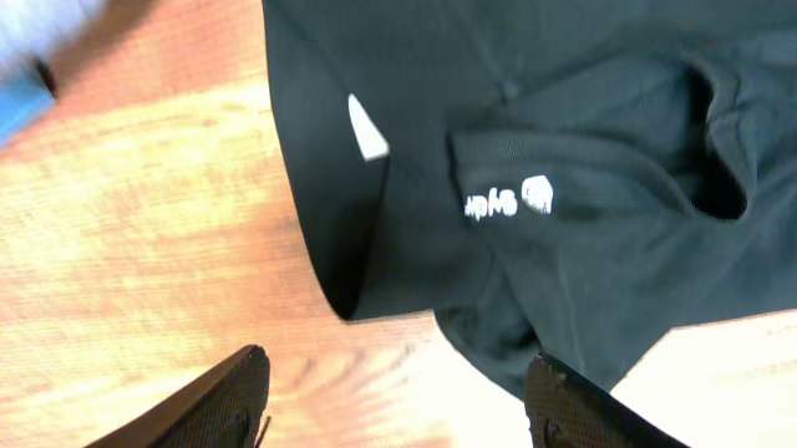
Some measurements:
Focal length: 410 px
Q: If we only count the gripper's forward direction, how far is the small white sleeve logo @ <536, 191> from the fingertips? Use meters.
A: Close to 0.120 meters.
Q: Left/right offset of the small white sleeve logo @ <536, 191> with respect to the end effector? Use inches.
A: 2.7 inches to the right to line up with the small white sleeve logo @ <536, 191>.
